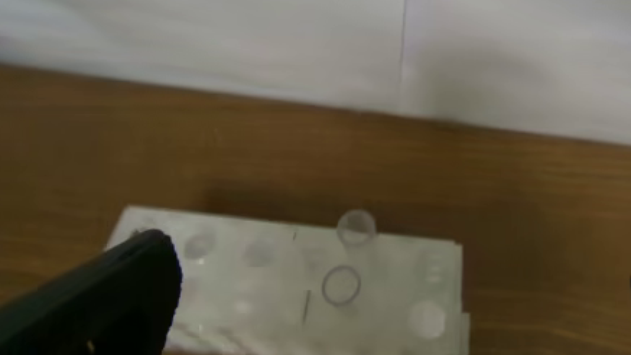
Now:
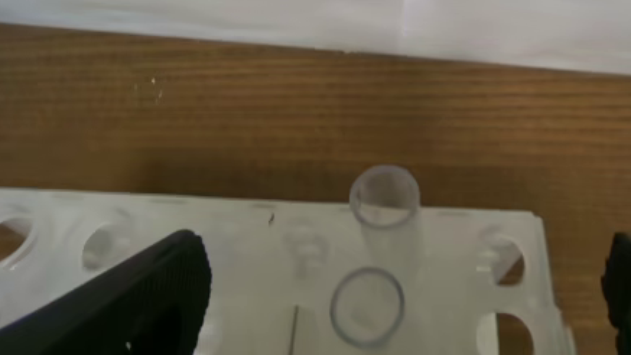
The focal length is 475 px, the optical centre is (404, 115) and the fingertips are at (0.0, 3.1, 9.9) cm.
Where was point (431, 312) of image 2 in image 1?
[382, 296]
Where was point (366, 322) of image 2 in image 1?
[339, 294]
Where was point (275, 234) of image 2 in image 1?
[296, 246]
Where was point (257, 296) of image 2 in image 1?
[282, 282]
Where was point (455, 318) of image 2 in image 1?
[397, 301]
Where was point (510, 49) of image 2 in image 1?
[484, 116]
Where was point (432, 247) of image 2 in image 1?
[386, 259]
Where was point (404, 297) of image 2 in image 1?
[360, 282]
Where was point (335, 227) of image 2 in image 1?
[332, 243]
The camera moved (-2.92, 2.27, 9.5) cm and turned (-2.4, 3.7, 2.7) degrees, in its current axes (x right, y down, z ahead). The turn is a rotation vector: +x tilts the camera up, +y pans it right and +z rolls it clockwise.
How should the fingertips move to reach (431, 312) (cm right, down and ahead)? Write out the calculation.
Same point in image 1: (382, 296)
Lens distortion: small
Without the rotation = (382, 296) rotated by (2.4, -3.7, -2.7) degrees = (360, 276)
Disparity in x = 360 − 431 = -71 px
Pixels from centre = 360 − 404 = -44 px
Depth = (focal length × move right − pixels from centre × move ahead) / disparity = (475 × (-2.92) − (-44) × 9.5) / (-71) = (-1387 − (-418)) / (-71) = -969 / (-71) = 13.6 cm
Right of the camera = (x − centre x) × depth / focal length = (431 − 404) × 13.6 / 475 = 0.8 cm
Down from the camera = (y − centre y) × depth / focal length = (312 − 115) × 13.6 / 475 = 5.6 cm
From the fingertips = (right, down, depth) − fingertips = (0.8, 5.6, 13.6) − (0.0, 3.1, 9.9) = (0.8, 2.5, 3.7) cm
Between the fingers? no
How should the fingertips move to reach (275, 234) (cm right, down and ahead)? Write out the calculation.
Same point in image 1: (296, 246)
Lens distortion: small
Without the rotation = (296, 246) rotated by (2.4, -3.7, -2.7) degrees = (271, 232)
Disparity in x = 271 − 275 = -4 px, too small to triangulate
Depth by eye ≈ 14.8 cm
Right of the camera = (x − centre x) × depth / focal length = (275 − 404) × 14.8 / 475 = -4.0 cm
Down from the camera = (y − centre y) × depth / focal length = (234 − 115) × 14.8 / 475 = 3.7 cm
From the fingertips = (right, down, depth) − fingertips = (-4.0, 3.7, 14.8) − (0.0, 3.1, 9.9) = (-4.0, 0.6, 4.9) cm
Between the fingers? no
